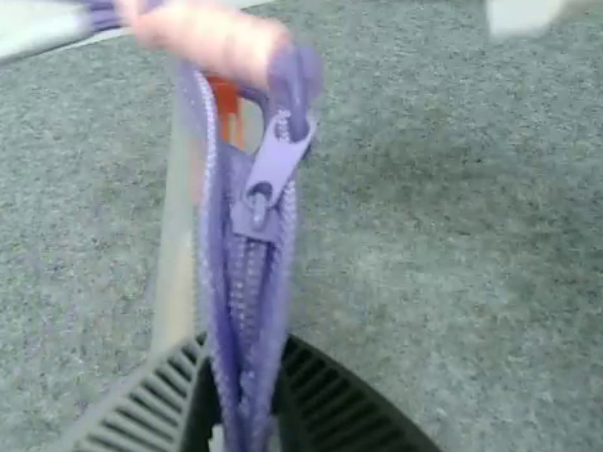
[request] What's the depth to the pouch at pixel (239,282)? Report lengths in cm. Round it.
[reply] Approximately 12 cm
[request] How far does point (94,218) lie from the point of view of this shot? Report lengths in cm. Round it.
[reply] Approximately 32 cm
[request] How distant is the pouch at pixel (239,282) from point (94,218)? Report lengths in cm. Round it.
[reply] Approximately 23 cm
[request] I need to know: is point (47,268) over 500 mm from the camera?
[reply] No
